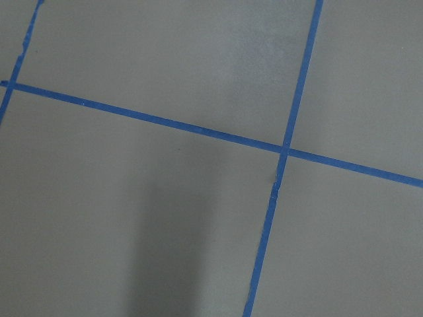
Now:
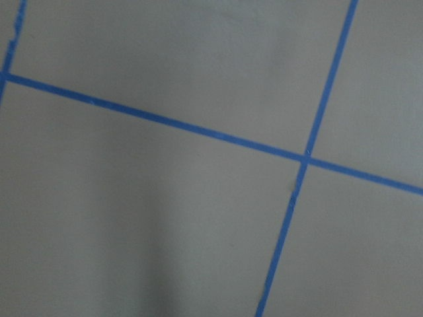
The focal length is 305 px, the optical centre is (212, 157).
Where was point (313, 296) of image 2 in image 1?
[304, 298]
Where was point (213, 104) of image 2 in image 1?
[191, 101]
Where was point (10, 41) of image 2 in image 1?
[19, 56]
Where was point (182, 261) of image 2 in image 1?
[162, 256]
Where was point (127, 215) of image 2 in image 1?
[110, 208]
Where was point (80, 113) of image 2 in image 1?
[72, 114]
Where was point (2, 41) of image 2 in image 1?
[12, 57]
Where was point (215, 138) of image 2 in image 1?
[194, 132]
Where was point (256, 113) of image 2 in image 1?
[232, 107]
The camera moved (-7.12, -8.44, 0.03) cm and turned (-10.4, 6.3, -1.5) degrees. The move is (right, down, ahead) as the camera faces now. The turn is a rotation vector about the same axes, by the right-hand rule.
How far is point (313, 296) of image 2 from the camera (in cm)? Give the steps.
Match in image 1: (304, 298)
Lens distortion: small
Without the rotation = (304, 298) rotated by (10.4, -6.3, 1.5) degrees = (261, 234)
Parallax in y = 234 - 296 = -62 px
Pixels from centre = 234 - 157 = 77 px
Depth = (focal length * move down - pixels from centre * move ahead) / parallax = (305 * (-8.44) - 77 * 0.03) / (-62) = (-2574.2 - 2.31) / (-62) = -2576.51 / (-62) = 41.6 cm
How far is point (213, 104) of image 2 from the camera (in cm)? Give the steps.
Match in image 1: (191, 101)
Lens distortion: small
Without the rotation = (191, 101) rotated by (10.4, -6.3, 1.5) degrees = (157, 39)
Parallax in y = 39 - 104 = -65 px
Pixels from centre = 39 - 157 = -118 px
Depth = (focal length * move down - pixels from centre * move ahead) / parallax = (305 * (-8.44) - (-118) * 0.03) / (-65) = (-2574.2 - (-3.54)) / (-65) = -2570.66 / (-65) = 39.5 cm
